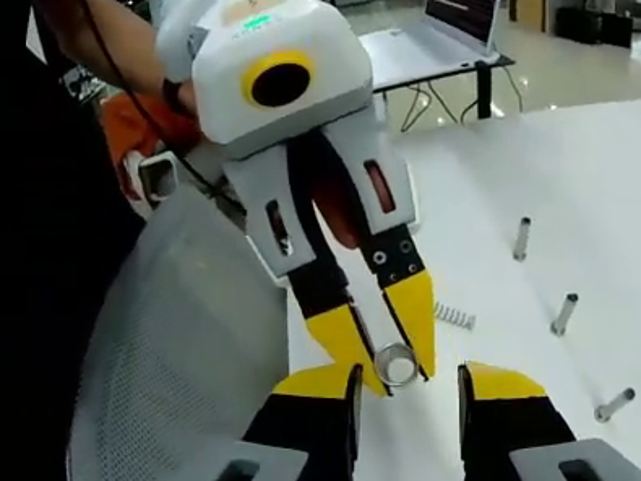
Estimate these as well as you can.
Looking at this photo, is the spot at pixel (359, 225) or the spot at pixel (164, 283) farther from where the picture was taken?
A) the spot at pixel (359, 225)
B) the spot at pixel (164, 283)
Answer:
B
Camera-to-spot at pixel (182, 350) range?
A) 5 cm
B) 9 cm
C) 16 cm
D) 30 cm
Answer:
D
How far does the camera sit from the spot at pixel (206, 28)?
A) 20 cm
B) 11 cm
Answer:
B
